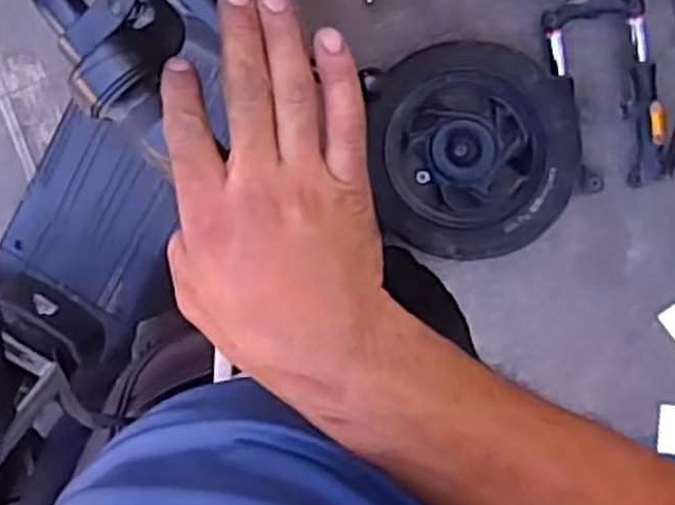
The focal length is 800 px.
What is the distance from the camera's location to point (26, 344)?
109.2 centimetres

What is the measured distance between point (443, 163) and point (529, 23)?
29.4cm

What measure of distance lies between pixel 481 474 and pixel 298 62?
0.19 m

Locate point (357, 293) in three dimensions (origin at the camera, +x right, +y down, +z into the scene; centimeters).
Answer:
(0.8, 1.7, 36.3)

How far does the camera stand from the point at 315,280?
35.4cm

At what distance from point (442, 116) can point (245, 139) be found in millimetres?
1109

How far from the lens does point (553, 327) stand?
1.57 meters

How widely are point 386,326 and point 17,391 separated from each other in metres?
0.84

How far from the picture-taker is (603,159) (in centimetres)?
146.5

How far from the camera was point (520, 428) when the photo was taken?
14.57 inches

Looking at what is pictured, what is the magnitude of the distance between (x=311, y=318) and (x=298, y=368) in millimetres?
22

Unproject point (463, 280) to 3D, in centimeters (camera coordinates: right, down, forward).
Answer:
(23.3, 4.4, 157.0)

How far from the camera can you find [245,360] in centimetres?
36.6

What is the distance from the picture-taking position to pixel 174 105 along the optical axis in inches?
14.44

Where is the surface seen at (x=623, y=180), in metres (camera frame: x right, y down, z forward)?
(0.501, -0.136, 1.464)

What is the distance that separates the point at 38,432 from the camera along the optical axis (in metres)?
1.07

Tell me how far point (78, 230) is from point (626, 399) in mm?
1031

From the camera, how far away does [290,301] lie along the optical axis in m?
0.35
